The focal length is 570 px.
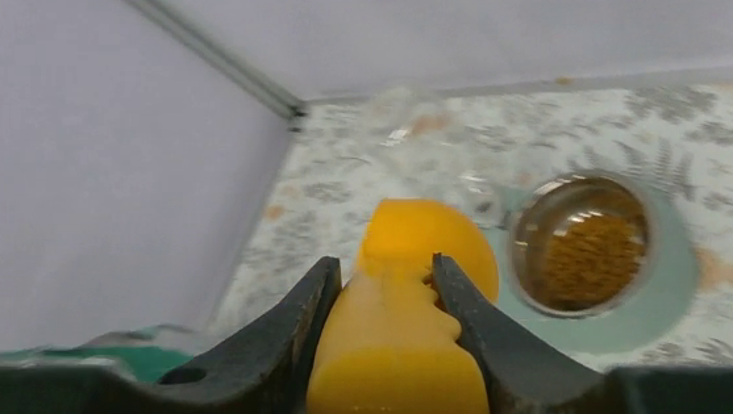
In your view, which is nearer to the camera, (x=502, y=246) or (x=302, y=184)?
(x=502, y=246)

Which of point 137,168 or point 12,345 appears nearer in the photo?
point 12,345

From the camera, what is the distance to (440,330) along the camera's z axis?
8.9 centimetres

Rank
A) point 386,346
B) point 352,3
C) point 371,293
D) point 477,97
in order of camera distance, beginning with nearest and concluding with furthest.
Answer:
point 386,346
point 371,293
point 352,3
point 477,97

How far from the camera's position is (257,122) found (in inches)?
37.57

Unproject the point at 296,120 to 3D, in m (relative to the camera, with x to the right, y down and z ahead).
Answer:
(-0.115, -0.144, 0.949)

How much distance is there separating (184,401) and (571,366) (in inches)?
2.10

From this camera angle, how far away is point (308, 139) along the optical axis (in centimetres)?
88.6

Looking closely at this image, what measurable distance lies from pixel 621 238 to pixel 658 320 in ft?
0.25

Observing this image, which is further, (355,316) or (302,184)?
(302,184)

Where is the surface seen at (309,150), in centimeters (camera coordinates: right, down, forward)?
(-8.5, -8.6, 87.0)

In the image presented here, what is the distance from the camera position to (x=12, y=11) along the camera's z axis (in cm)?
70.2

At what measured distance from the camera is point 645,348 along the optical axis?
1.462 ft

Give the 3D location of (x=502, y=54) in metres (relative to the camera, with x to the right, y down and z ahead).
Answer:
(0.153, -0.172, 0.633)

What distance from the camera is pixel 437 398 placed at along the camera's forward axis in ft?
0.24

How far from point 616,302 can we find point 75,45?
0.72 metres

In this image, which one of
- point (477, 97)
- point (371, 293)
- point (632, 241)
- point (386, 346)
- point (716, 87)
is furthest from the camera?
point (477, 97)

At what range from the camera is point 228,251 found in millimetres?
890

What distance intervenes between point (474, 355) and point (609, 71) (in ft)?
1.89

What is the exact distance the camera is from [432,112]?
731mm

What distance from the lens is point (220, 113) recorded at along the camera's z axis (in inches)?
35.73

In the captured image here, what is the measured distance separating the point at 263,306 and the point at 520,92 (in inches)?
17.00

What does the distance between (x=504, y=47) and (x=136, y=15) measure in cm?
51.9
